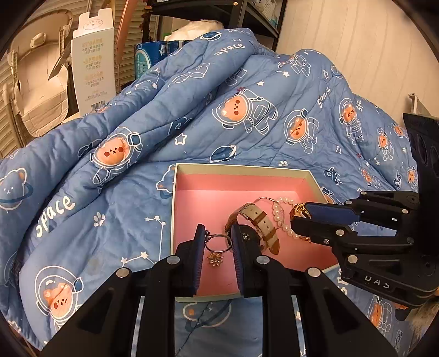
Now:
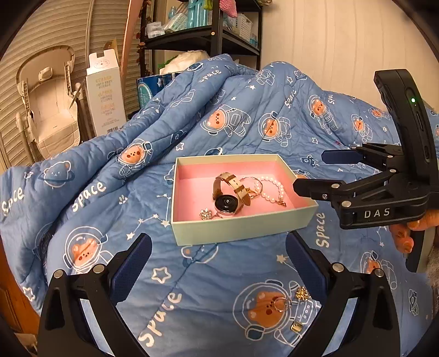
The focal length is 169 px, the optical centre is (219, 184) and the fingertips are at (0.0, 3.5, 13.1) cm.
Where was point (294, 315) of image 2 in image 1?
out of view
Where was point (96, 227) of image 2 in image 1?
[66, 267]
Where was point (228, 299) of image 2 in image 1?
out of view
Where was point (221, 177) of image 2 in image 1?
[241, 211]
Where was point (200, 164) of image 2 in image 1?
[209, 174]
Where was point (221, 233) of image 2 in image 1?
[235, 292]
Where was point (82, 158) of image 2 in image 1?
[42, 160]
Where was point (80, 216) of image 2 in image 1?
[44, 249]
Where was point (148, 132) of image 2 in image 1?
[138, 117]
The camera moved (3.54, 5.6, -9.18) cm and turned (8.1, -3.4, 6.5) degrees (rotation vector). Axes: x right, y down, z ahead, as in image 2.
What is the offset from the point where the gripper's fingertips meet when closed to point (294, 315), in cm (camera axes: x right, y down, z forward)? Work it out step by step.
In image 1: out of view, so can't triangulate
Depth ~ 13.1 cm
Right of the camera ~ 8.3 cm
Down from the camera ~ 14.6 cm
From the fingertips = (right, down, depth) - fingertips = (8.3, 14.6, 13.1) - (0.0, 3.5, 13.1) = (8.3, 11.1, 0.0) cm
Between the fingers? no
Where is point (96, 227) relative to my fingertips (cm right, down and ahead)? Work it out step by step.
In image 1: (66, 267)
Lens distortion: too large to triangulate
Depth ~ 19.1 cm
Right of the camera ~ -17.8 cm
Down from the camera ~ 6.2 cm
From the fingertips = (right, down, depth) - fingertips = (-17.8, 6.2, 19.1) - (0.0, 3.5, 13.1) = (-17.8, 2.7, 6.0) cm
Between the fingers? no
